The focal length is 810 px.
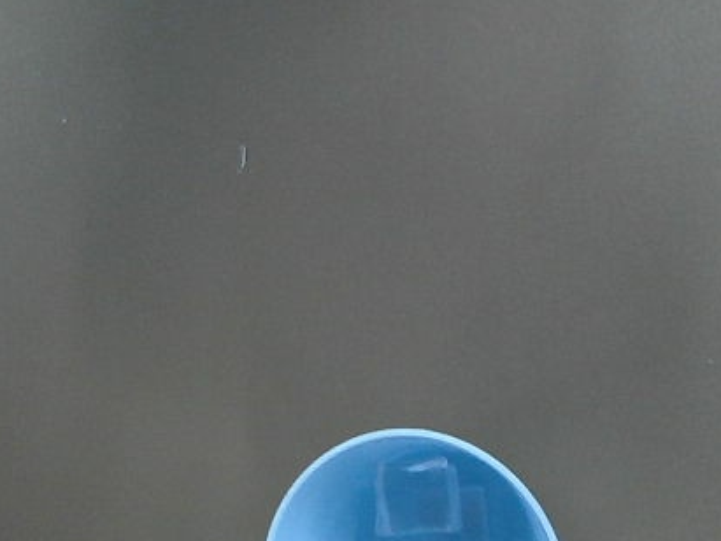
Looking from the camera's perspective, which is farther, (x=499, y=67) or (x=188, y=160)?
(x=188, y=160)

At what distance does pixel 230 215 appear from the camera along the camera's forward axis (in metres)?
0.313

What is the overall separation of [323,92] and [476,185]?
70mm

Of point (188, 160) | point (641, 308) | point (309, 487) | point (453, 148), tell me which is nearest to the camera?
point (309, 487)

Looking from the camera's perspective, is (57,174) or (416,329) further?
(57,174)

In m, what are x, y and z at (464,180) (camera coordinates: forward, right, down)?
(0.296, 0.037, -0.033)

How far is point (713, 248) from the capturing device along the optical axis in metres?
0.274

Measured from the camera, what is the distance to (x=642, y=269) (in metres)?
0.277

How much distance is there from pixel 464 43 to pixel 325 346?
0.123m

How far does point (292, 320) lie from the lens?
301mm

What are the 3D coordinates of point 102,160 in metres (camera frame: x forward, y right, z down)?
(0.329, -0.104, -0.044)

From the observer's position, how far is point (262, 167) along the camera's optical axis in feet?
1.028

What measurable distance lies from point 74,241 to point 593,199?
201 millimetres

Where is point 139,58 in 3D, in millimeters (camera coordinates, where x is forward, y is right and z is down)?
(332, -90, -86)

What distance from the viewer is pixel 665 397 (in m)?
0.270

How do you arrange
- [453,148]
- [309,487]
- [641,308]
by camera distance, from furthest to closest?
1. [453,148]
2. [641,308]
3. [309,487]

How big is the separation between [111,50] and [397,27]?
11.9cm

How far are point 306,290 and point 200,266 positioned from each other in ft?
0.143

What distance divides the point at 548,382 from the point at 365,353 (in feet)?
0.213

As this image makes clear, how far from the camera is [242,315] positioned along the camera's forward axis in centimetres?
30.6

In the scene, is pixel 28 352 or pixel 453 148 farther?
pixel 28 352

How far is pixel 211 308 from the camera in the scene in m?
0.309

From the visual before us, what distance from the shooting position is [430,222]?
29.6cm
